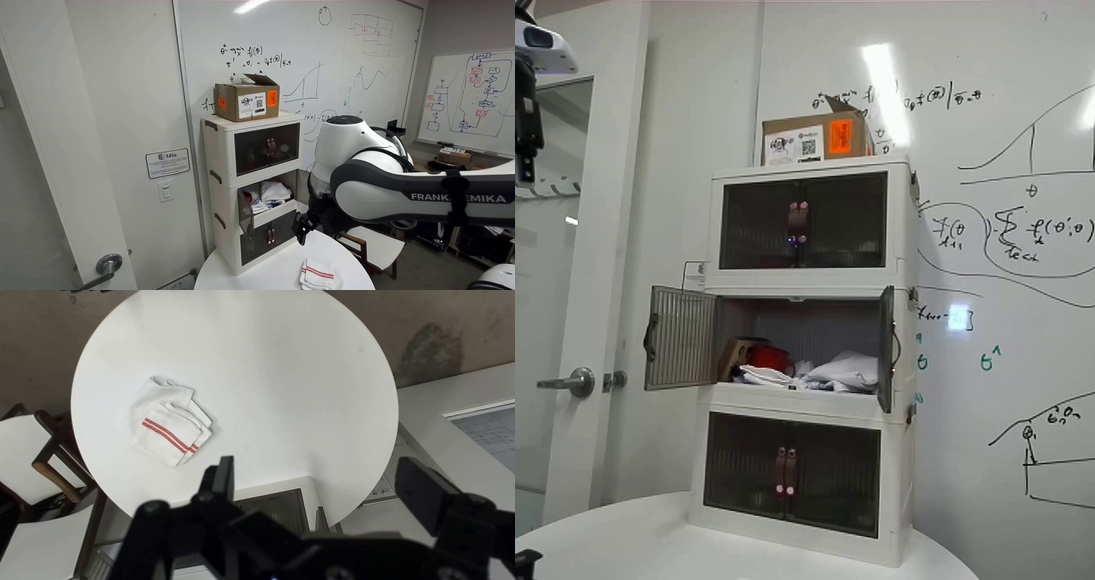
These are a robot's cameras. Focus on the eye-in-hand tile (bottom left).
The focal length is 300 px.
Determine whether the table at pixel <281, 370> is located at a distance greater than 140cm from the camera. No
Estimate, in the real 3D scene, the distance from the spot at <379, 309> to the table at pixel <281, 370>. ~80.0cm
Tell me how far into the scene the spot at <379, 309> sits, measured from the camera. ~125.2cm
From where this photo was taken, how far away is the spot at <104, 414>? ~78.2cm
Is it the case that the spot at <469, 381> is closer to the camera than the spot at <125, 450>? No
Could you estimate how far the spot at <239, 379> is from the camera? ~72.9cm
